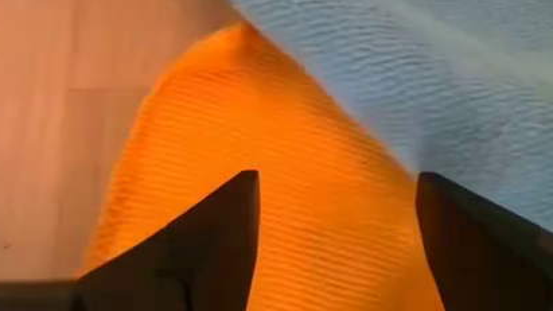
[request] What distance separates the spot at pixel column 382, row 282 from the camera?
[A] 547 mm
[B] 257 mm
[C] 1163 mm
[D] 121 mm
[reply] [D] 121 mm
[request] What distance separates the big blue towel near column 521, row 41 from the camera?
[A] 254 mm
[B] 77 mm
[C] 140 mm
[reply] [C] 140 mm
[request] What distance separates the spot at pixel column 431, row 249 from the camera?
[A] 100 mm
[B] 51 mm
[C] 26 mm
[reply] [A] 100 mm
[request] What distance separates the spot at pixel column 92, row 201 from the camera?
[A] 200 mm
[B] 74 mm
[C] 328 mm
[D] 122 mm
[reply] [D] 122 mm
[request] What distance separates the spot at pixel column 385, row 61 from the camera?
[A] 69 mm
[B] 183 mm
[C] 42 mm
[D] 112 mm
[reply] [D] 112 mm
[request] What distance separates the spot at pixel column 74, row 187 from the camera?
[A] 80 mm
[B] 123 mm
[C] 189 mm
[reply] [B] 123 mm
